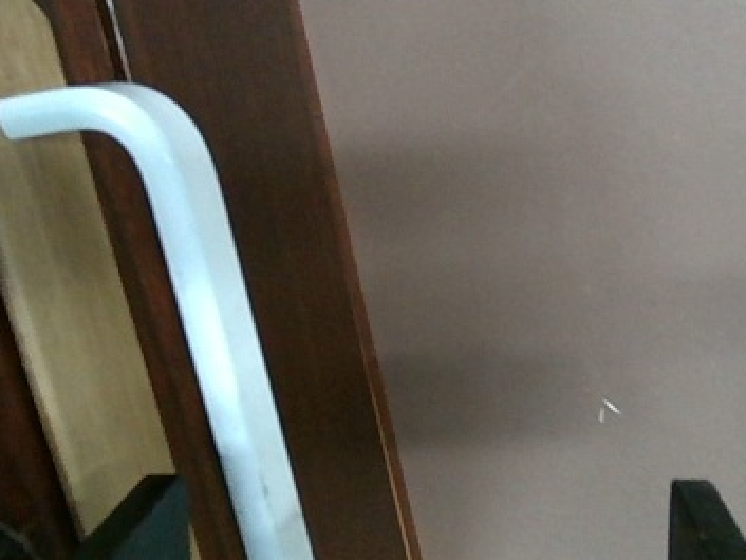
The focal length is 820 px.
Should the TCP slide left or right to align with the white handle at (170, 153)? Format: JSON Answer: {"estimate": "left"}
If I want the jaws centered on the white handle at (170, 153) vertically in the wrist view, how far up or down do I go, in centimeters? Format: JSON Count up as positive. Answer: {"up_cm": 7.4}
